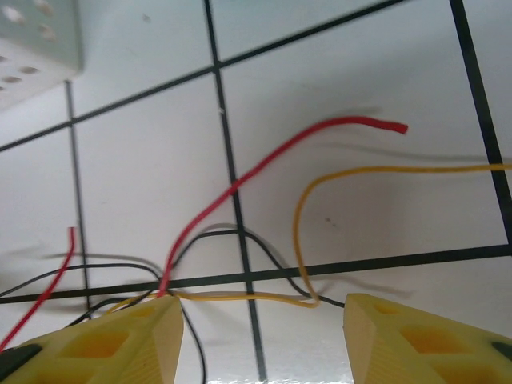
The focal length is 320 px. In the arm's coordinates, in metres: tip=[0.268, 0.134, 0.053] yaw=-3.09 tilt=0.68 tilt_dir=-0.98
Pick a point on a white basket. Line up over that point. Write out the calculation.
White basket: pixel (40, 32)
Spot straight below the gripper: (301, 286)
Gap right in the picture ≈ -0.123 m
Gap up in the picture ≈ 0.127 m
Picture right, in the arm's axes = (cos(yaw), sin(yaw)) = (cos(-3.09), sin(-3.09)) = (-0.999, -0.052)
Picture up, in the arm's axes = (-sin(yaw), cos(yaw)) = (0.052, -0.999)
Move = gap right * picture right + gap up * picture up = -0.123 * (-0.999, -0.052) + 0.127 * (0.052, -0.999) = (0.129, -0.120) m
New position = tip + move = (0.268, 0.134) + (0.129, -0.120) = (0.397, 0.014) m
Length of the move = sqrt(0.129^2 + (-0.120)^2) = 0.176 m
Lined up to begin with (within 0.02 m)? 0.176 >= 0.02, so no
